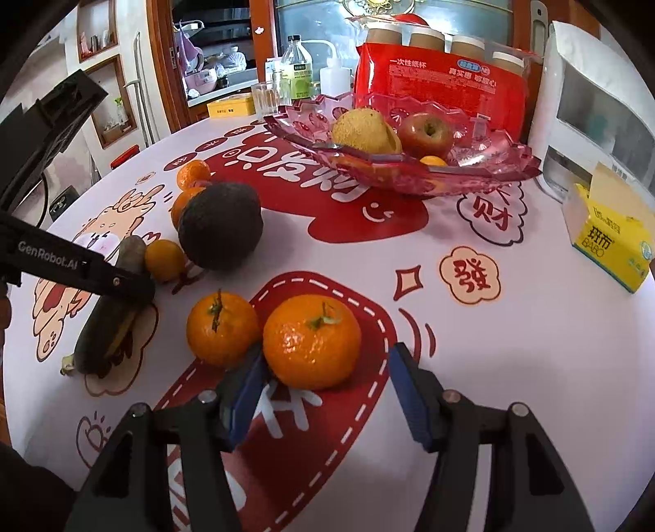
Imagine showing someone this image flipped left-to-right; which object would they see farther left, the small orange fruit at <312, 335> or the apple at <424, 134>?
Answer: the apple
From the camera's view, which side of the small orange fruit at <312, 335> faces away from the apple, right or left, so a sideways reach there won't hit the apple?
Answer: left
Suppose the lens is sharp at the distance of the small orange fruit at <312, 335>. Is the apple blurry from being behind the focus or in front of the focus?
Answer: behind the focus
